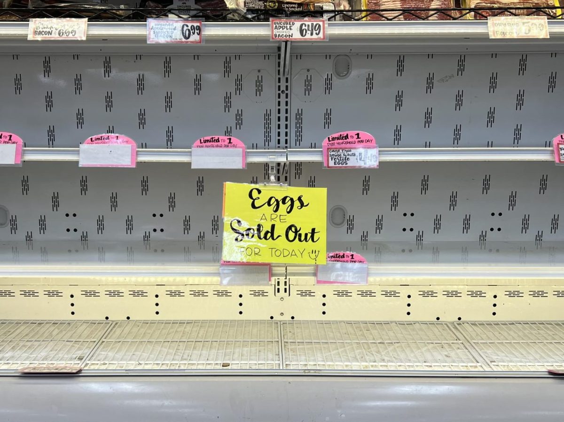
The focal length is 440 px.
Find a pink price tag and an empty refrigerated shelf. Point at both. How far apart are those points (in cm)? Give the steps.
Pink price tag: at (108, 151), depth: about 114.7 cm
Empty refrigerated shelf: at (188, 346), depth: about 116.1 cm
Gap in the image plane: about 55.6 cm
Depth gap = 116.1 - 114.7 = 1.4 cm
Total distance = sqrt(gap in the image plane^2 + depth gap^2) = sqrt(55.6^2 + 1.4^2) = 55.6 cm
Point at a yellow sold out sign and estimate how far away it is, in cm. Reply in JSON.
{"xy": [274, 224], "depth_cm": 117.1}
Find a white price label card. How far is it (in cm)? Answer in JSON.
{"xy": [518, 27], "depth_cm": 106.4}
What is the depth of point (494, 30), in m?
1.07
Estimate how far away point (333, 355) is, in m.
1.13
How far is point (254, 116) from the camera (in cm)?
145.2
